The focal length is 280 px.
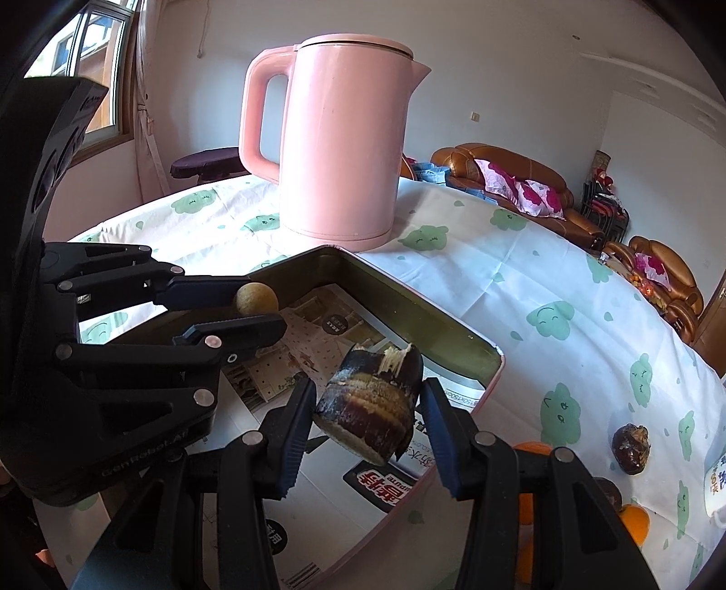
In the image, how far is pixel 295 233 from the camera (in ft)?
0.956

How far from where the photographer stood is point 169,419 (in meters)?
0.062

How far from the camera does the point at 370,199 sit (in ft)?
0.874

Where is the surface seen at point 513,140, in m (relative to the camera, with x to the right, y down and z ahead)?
(1.624, -1.897, 2.332)

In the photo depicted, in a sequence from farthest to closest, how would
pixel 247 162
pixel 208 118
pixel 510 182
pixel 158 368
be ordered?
pixel 510 182 → pixel 208 118 → pixel 247 162 → pixel 158 368

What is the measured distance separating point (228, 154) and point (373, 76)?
1832mm

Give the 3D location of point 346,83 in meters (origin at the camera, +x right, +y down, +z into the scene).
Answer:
(-0.018, -0.201, 0.183)

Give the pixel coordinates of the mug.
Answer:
[716,486]

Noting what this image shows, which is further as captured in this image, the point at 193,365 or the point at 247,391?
the point at 247,391

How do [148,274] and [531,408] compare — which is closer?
[148,274]

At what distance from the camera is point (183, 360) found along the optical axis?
0.082 metres

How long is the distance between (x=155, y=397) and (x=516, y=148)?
136.65 inches

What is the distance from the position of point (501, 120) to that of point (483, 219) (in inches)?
115.86

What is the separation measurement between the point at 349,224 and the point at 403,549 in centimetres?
27.3

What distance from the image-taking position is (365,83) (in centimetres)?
18.4

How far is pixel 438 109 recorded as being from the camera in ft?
6.594

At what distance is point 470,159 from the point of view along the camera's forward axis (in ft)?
6.813

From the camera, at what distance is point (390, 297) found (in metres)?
0.189
